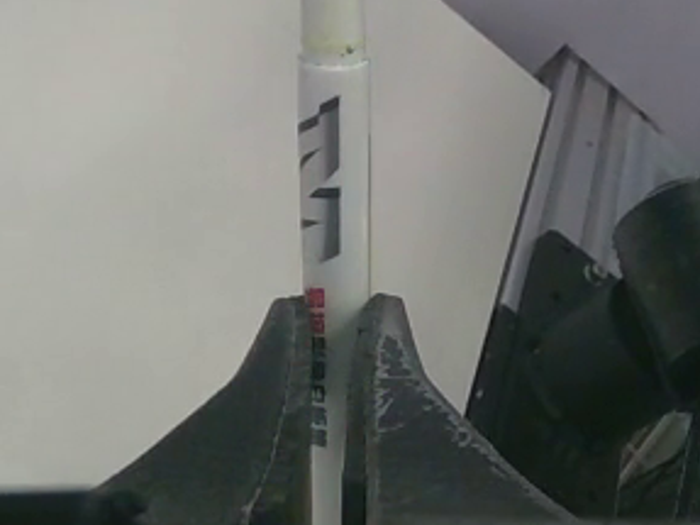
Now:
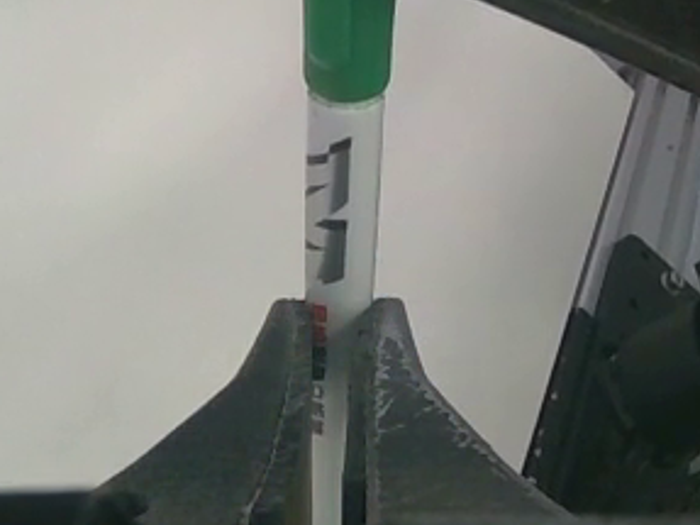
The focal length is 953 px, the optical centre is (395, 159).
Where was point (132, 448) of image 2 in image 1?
[38, 469]
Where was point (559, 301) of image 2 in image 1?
[483, 299]
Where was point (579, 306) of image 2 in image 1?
[502, 303]
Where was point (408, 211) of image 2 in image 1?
hidden
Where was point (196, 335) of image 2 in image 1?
[102, 353]
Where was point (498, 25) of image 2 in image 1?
[409, 35]
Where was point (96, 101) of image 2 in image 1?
out of view
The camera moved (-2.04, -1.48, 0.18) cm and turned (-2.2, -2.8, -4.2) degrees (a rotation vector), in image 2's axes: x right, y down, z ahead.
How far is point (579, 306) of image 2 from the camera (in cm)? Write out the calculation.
Same point in image 1: (502, 303)
Lens distortion: small
Without the rotation = (502, 303) rotated by (2.2, 2.8, 4.2) degrees = (539, 276)
Disparity in x = 539 - 579 = -40 px
Pixels from centre = 539 - 395 = 144 px
Depth = (focal length × move right - pixels from centre × move ahead) / disparity = (953 × (-2.04) - 144 × 0.18) / (-40) = (-1944.12 - 25.92) / (-40) = -1970.04 / (-40) = 49.3 cm
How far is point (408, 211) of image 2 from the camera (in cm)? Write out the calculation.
Same point in image 1: hidden, so can't triangulate
Estimated depth ≈ 44.9 cm
